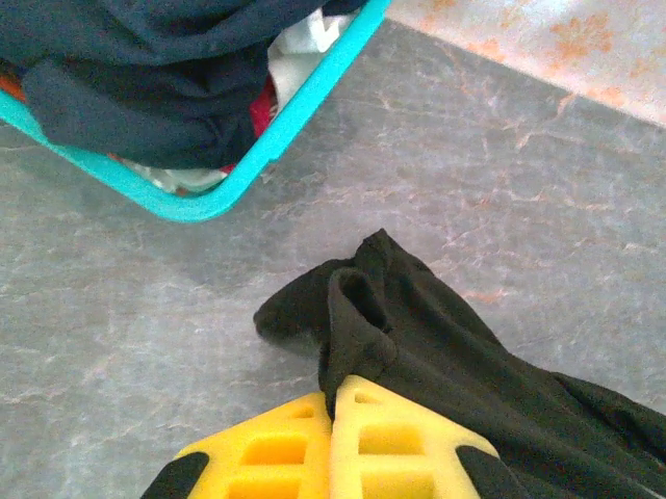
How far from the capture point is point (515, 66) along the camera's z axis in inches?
16.73

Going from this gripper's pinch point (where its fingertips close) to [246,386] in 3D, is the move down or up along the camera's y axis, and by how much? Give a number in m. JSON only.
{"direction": "down", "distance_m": 0.064}

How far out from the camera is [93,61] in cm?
19.9

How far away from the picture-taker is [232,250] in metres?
0.323

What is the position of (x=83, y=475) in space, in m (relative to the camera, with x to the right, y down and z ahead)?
(-0.160, 0.147, 0.265)

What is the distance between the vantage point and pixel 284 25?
0.743 ft

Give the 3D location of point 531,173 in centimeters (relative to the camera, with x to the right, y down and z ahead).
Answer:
(19.3, -7.3, 38.6)

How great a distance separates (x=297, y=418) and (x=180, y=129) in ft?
0.656

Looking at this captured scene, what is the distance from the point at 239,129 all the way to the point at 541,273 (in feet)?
0.913

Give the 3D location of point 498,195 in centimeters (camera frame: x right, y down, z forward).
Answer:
(15.6, -5.0, 37.3)

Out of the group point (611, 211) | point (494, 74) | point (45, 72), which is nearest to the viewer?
point (45, 72)

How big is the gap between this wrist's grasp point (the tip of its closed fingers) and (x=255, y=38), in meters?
0.195

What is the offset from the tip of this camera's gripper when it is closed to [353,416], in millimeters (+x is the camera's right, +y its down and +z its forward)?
(3, -5, -20)

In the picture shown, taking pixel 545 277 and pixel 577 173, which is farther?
pixel 577 173

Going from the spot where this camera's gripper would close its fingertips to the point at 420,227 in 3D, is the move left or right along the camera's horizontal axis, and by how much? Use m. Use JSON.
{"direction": "right", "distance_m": 0.079}

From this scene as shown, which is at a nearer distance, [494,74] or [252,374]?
[252,374]

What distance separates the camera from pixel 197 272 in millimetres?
314

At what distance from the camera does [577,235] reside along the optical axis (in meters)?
0.373

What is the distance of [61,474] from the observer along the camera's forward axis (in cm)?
26.4

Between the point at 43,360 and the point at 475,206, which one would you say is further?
the point at 475,206

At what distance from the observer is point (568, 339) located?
34.1 centimetres

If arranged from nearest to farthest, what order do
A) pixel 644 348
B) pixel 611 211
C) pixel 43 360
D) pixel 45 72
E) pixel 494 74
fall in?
pixel 45 72 → pixel 43 360 → pixel 644 348 → pixel 611 211 → pixel 494 74

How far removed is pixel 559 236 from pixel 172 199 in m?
0.331

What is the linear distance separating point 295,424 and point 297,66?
0.261 metres

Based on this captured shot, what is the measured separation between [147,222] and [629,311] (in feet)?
1.364

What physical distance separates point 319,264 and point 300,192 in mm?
64

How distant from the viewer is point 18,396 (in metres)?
0.273
